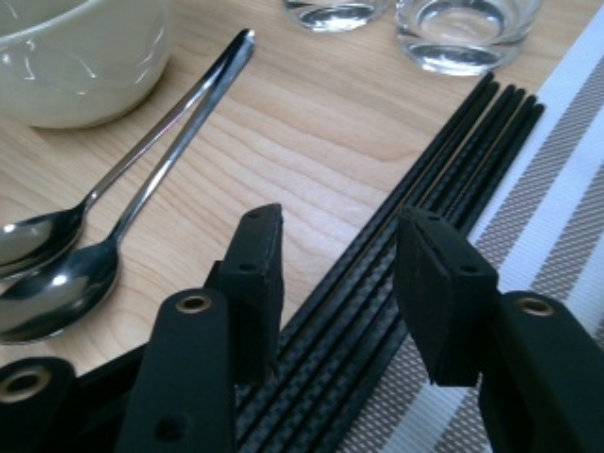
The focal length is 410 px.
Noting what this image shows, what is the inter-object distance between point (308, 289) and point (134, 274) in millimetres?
69

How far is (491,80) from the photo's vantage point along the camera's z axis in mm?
190

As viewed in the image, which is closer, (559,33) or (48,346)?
(48,346)

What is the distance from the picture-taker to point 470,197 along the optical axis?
15.7 centimetres

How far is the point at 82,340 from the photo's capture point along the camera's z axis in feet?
0.49

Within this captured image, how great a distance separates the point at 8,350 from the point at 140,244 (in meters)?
0.06

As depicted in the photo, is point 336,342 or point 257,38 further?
point 257,38

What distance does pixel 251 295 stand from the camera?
7.6 centimetres

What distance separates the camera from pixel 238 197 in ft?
0.58

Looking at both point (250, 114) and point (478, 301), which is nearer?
point (478, 301)

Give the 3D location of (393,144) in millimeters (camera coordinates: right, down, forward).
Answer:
(40, -36, 180)

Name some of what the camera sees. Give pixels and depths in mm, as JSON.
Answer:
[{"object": "striped placemat", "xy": [587, 142], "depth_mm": 168}, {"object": "cream bowl", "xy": [40, 57], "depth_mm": 155}]

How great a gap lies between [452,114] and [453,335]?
0.14 metres

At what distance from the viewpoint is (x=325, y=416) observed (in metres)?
0.12

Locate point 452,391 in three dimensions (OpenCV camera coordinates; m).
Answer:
(0.046, 0.051, 0.126)

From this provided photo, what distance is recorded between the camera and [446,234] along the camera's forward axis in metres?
0.09

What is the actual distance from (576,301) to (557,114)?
0.09 meters

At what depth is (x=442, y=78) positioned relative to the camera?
0.20 metres
